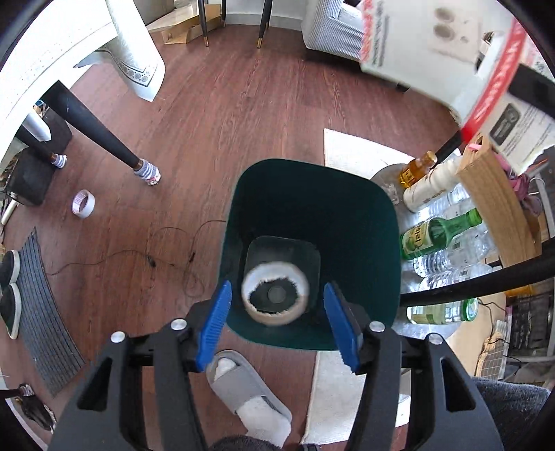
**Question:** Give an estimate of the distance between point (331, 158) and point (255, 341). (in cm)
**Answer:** 58.1 cm

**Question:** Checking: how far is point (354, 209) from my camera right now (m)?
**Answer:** 0.335 m

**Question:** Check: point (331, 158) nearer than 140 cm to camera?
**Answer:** Yep

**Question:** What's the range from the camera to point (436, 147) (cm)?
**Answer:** 76.9 cm

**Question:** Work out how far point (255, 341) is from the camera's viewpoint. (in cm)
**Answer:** 19.6 cm

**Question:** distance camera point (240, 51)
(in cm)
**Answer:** 80.0 cm

